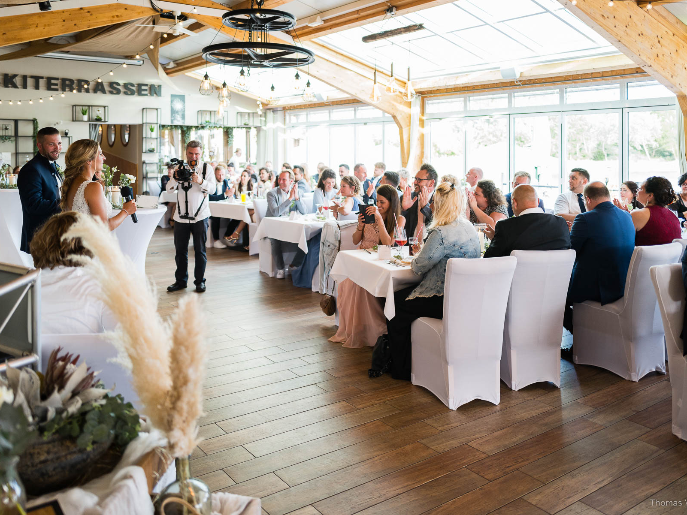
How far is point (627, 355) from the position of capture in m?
3.89

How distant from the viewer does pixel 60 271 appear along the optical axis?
8.23ft

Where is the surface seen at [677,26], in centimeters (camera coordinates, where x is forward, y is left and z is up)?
(759, -428, 296)

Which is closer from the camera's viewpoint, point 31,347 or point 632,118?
point 31,347

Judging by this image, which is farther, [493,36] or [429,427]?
[493,36]

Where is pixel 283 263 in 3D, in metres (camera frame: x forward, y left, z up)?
(7.52, 0.77, -0.08)

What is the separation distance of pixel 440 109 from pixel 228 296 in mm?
8029

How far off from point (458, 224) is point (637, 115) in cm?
734

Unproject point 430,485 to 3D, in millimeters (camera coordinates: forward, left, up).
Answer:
(2627, -387, -1021)

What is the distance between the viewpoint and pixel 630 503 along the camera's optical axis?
2.49 meters

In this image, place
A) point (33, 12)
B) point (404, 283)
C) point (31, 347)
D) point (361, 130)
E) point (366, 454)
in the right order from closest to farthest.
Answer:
point (31, 347)
point (366, 454)
point (404, 283)
point (33, 12)
point (361, 130)

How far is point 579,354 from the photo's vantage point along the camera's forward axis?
4.26 metres

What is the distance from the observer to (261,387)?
3.82 meters

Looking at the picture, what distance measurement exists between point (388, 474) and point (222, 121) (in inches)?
640

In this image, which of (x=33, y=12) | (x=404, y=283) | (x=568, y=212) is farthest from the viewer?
(x=33, y=12)

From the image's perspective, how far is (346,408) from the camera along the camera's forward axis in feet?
11.4

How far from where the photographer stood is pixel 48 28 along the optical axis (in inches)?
343

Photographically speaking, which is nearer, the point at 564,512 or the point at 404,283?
the point at 564,512

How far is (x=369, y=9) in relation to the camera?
9025mm

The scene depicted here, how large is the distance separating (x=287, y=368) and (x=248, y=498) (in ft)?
9.27

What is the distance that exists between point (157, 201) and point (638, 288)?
16.6ft

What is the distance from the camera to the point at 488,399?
139 inches

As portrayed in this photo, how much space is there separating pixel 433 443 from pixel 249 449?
0.94 metres
